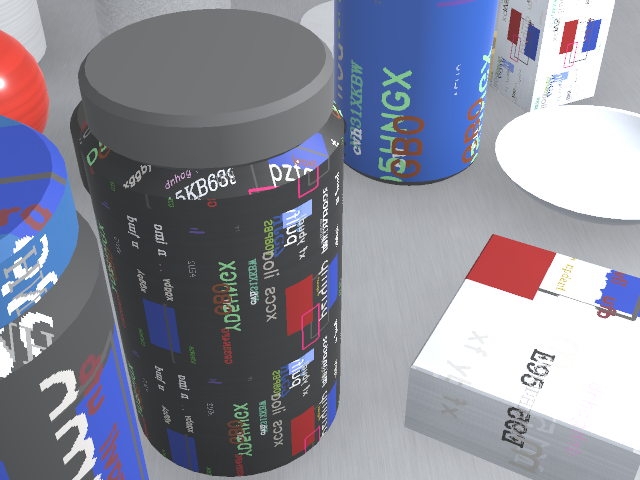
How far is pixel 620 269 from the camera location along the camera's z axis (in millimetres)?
350

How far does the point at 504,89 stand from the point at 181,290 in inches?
12.06

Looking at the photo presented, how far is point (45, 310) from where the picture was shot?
13.6cm

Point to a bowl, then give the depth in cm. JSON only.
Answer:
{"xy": [576, 161], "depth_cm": 40.9}

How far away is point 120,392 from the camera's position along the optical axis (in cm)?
16.5

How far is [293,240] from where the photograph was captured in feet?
0.70

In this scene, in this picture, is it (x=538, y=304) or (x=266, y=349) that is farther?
(x=538, y=304)

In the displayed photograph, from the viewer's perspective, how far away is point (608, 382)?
0.850 feet

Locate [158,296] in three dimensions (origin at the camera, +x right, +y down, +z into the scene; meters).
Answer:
(-0.043, 0.015, 0.219)

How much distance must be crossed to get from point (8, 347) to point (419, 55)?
0.26 meters

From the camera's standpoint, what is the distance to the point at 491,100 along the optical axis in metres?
0.47

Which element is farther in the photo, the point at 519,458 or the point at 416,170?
the point at 416,170

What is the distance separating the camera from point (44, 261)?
132 mm

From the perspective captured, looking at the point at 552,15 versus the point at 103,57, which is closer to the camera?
the point at 103,57

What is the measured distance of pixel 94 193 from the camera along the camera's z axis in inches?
8.44

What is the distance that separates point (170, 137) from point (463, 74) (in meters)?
0.21

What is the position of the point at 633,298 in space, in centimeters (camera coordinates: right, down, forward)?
(11.0, 2.1, 29.0)

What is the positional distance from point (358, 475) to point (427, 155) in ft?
0.55
